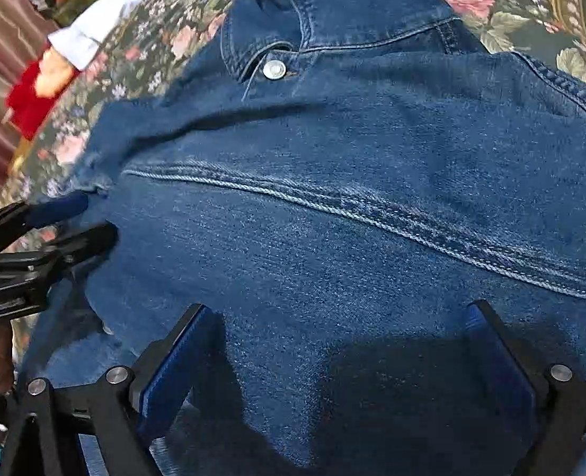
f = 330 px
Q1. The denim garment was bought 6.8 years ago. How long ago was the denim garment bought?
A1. 6.8 years ago

Q2. What's the range from the camera to the surface at <291, 282>? Measure in m. Round it.
A2. about 0.12 m

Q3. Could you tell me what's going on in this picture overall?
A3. A blue denim garment with pale stitching is spread over a floral-patterned fabric and fills most of the view. Dark gripper fingers reach in from the bottom corners, and another dark gripper-like part is visible at the left edge.

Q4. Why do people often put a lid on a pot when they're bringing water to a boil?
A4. A lid traps heat and steam, so the water boils sooner.

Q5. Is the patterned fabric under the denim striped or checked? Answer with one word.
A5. Floral

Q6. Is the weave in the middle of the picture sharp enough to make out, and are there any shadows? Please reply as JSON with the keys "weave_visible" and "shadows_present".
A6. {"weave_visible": true, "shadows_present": true}

